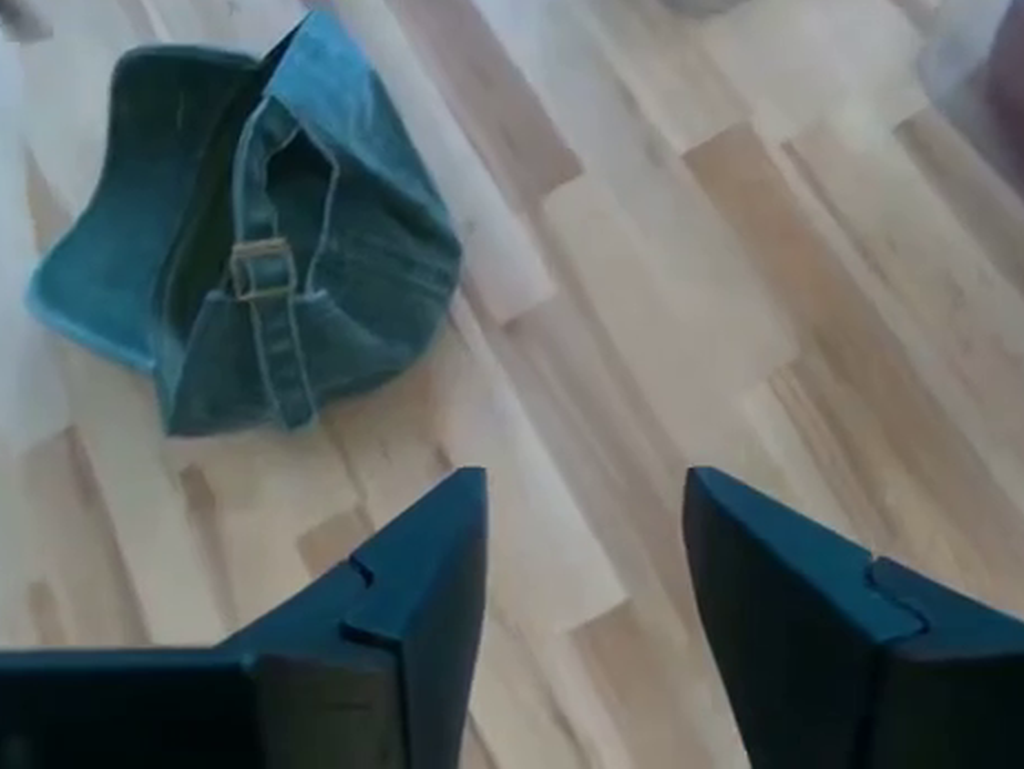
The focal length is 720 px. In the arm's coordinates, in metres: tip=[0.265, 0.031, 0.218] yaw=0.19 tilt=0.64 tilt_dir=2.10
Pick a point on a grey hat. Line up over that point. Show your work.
Grey hat: pixel (247, 271)
Spot straight below the gripper: (670, 534)
Offset right in the picture ≈ -0.155 m
Offset up in the picture ≈ 0.099 m
Picture right, in the arm's axes = (cos(yaw), sin(yaw)) = (cos(0.19), sin(0.19)) = (0.982, 0.189)
Picture up, in the arm's axes = (-sin(yaw), cos(yaw)) = (-0.189, 0.982)
Move = offset right * picture right + offset up * picture up = -0.155 * (0.982, 0.189) + 0.099 * (-0.189, 0.982) = (-0.171, 0.068) m
New position = tip + move = (0.265, 0.031) + (-0.171, 0.068) = (0.094, 0.099) m
Distance to move = sqrt((-0.171)^2 + 0.068^2) = 0.184 m
Lined up before moving (within 0.02 m)? 0.184 >= 0.02, so no
